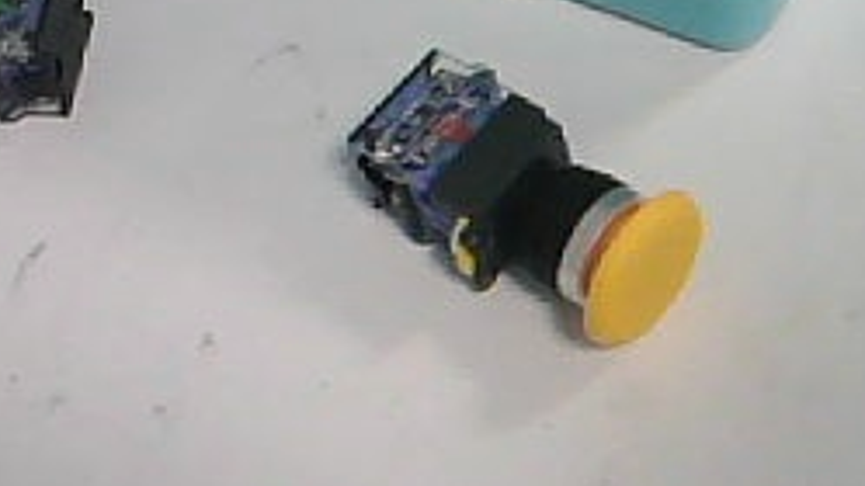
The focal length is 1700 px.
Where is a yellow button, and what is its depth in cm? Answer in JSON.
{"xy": [647, 255], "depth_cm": 36.4}
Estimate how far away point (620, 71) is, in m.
0.42
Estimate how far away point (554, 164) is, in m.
0.38
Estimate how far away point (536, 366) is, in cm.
38.3
